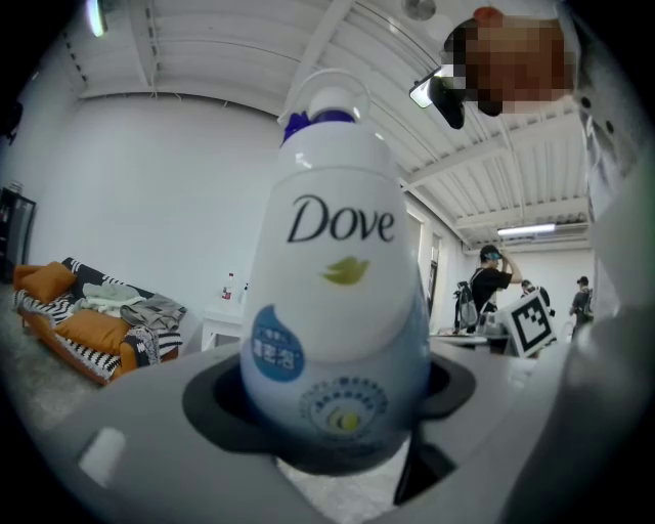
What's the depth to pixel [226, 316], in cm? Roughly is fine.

Close to 72 cm.

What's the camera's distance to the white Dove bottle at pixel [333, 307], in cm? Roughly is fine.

Around 5 cm.

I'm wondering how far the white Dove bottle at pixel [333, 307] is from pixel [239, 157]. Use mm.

~1794 mm

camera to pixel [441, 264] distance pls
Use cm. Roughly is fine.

292 cm or so.

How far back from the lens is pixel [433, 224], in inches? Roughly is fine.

I'd say 106 in.

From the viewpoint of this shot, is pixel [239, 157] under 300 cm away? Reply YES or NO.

YES

